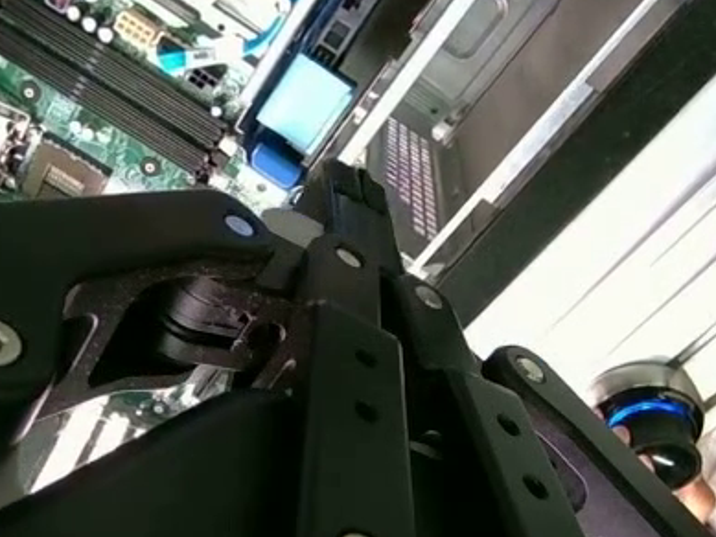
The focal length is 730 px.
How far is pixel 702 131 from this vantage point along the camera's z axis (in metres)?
0.392

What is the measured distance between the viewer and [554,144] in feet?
0.715

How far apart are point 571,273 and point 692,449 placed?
0.122 meters

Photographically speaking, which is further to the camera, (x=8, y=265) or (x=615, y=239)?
(x=615, y=239)

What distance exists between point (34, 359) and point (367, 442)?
0.036 meters

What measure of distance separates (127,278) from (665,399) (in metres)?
0.424

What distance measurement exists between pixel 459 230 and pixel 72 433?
0.316m

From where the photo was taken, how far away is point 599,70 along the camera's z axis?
21.0 cm

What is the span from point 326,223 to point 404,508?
7.6 cm

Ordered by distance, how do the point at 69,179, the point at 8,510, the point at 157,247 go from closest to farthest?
the point at 8,510 < the point at 157,247 < the point at 69,179

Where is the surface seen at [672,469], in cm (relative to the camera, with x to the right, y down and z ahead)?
(18.2, 11.7, 43.9)

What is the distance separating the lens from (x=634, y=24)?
0.668 ft

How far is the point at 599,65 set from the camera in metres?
0.210

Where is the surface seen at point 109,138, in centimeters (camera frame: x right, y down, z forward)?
(-13.7, -7.1, 38.9)

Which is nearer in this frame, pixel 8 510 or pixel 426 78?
pixel 8 510

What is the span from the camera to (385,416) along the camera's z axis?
0.284 ft

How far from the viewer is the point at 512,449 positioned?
9.2 centimetres

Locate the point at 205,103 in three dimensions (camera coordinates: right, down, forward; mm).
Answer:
(-80, -86, 374)

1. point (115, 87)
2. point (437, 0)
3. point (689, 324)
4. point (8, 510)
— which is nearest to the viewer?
point (8, 510)

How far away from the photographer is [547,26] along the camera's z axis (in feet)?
1.122

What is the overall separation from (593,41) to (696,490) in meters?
0.339

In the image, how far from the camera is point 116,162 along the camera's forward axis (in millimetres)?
397
